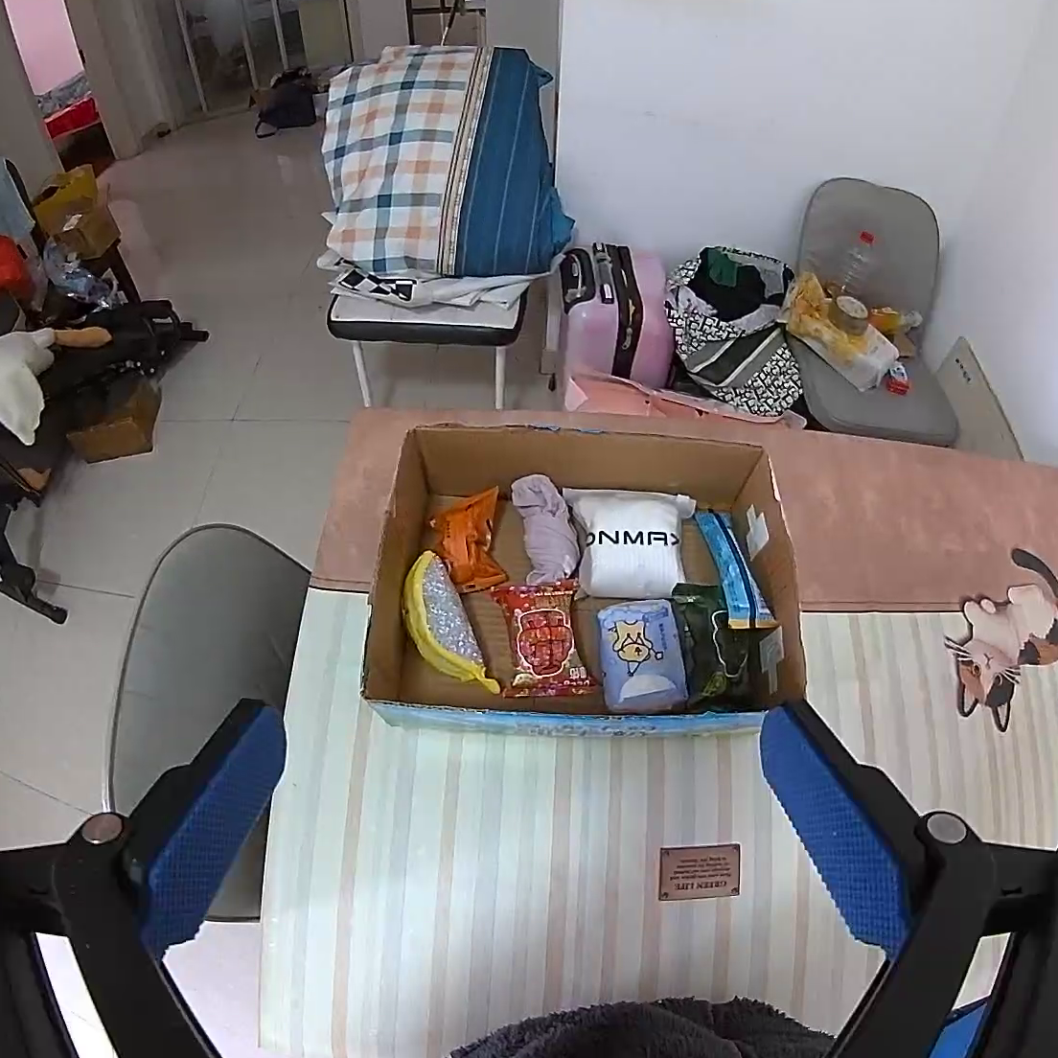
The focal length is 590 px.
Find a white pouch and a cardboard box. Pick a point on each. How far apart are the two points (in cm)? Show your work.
White pouch: pixel (630, 531), depth ≈ 52.1 cm
Cardboard box: pixel (119, 431), depth ≈ 146.4 cm
Offset across the image ≈ 134.3 cm
Depth offset = 146.4 - 52.1 = 94.3 cm
Distance = √(offset across the image² + depth offset²) = √(134.3² + 94.3²) = 164.1 cm
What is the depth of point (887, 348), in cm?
106.6
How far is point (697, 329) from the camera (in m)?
1.15
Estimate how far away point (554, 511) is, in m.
0.55
